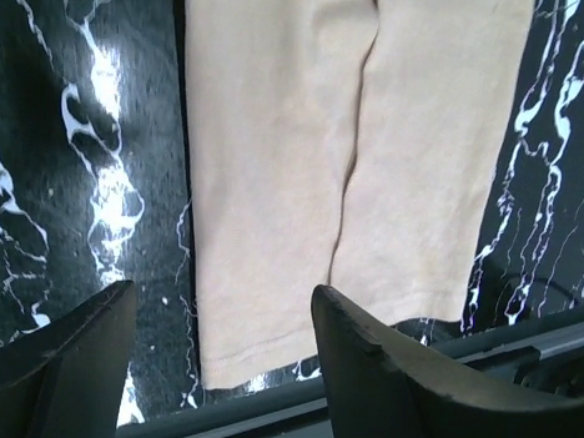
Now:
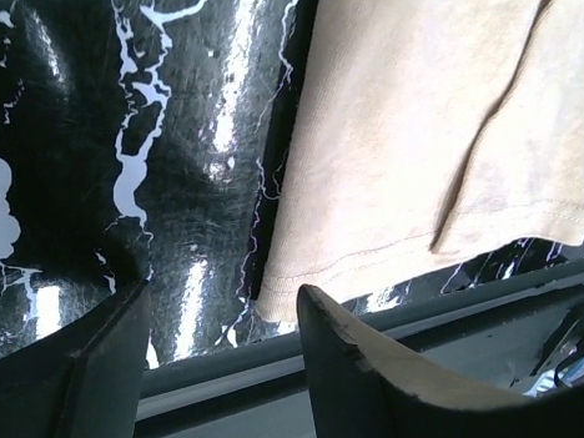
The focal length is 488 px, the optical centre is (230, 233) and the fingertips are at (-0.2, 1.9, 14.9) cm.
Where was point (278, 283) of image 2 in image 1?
[208, 364]
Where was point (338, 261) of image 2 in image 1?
[248, 347]
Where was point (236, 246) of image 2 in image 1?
[179, 344]
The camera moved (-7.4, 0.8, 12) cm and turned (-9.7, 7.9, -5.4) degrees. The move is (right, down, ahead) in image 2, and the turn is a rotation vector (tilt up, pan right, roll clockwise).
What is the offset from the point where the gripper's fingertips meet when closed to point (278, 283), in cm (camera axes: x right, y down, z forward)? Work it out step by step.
In image 1: (208, 364)
Lens distortion: small
Corrected for the turn = (208, 364) rotated by (9.7, -7.9, 5.4) degrees = (133, 274)
Shift in x = 133 - 278 = -145 px
Pixels from centre = 133 - 230 = -97 px
Depth = (focal length * move right - pixels from centre * move ahead) / shift = (488 * (-7.4) - (-97) * 12) / (-145) = (-3611.2 - (-1164)) / (-145) = -2447.2 / (-145) = 16.9 cm
Right of the camera = (x - centre x) * depth / focal length = (278 - 230) * 16.9 / 488 = 1.7 cm
Down from the camera = (y - centre y) * depth / focal length = (283 - 233) * 16.9 / 488 = 1.7 cm
Offset = (right, down, depth) - fingertips = (1.7, 1.7, 16.9) - (-0.2, 1.9, 14.9) = (1.9, -0.2, 2.0) cm
Would the fingertips close on that exact spot? maybe
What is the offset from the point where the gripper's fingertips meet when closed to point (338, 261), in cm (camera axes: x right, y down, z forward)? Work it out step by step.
In image 1: (248, 347)
Lens distortion: small
Corrected for the turn = (248, 347) rotated by (9.7, -7.9, 5.4) degrees = (174, 261)
Shift in x = 174 - 338 = -164 px
Pixels from centre = 174 - 230 = -56 px
Depth = (focal length * move right - pixels from centre * move ahead) / shift = (488 * (-7.4) - (-56) * 12) / (-164) = (-3611.2 - (-672)) / (-164) = -2939.2 / (-164) = 17.9 cm
Right of the camera = (x - centre x) * depth / focal length = (338 - 230) * 17.9 / 488 = 4.0 cm
Down from the camera = (y - centre y) * depth / focal length = (261 - 233) * 17.9 / 488 = 1.0 cm
Offset = (right, down, depth) - fingertips = (4.0, 1.0, 17.9) - (-0.2, 1.9, 14.9) = (4.2, -0.9, 3.0) cm
Would the fingertips close on that exact spot? no
